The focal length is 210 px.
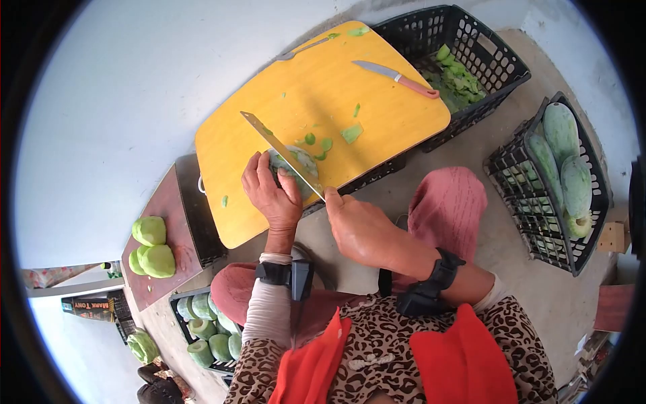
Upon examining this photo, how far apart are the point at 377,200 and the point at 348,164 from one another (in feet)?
1.022

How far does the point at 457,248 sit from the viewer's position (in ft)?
0.948

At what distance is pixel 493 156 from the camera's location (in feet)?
1.785

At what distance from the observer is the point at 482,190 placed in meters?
0.271

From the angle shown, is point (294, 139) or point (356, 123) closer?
point (356, 123)

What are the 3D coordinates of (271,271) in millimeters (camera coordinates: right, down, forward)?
(-95, 102, 314)

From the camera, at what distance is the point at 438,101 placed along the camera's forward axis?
0.333m

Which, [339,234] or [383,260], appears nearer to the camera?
[383,260]

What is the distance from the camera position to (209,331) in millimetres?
693

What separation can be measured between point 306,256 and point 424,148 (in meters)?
0.548

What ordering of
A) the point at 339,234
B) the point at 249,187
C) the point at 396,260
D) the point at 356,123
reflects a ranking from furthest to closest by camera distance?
1. the point at 356,123
2. the point at 249,187
3. the point at 339,234
4. the point at 396,260

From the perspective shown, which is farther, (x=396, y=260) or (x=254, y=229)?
(x=254, y=229)

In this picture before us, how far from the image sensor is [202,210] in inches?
32.79

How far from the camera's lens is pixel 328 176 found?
1.301ft

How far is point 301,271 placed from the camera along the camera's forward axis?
31.8 cm

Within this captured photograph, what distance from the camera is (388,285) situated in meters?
0.428

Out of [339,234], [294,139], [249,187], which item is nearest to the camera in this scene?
[339,234]

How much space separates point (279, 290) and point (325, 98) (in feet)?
1.277

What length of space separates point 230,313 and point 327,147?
376mm

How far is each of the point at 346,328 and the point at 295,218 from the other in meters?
0.191

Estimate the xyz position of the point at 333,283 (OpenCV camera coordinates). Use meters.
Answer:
(0.010, 0.266, 0.699)

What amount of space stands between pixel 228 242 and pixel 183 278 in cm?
31.7

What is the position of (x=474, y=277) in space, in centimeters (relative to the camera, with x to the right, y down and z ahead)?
(19.2, 9.3, 21.7)
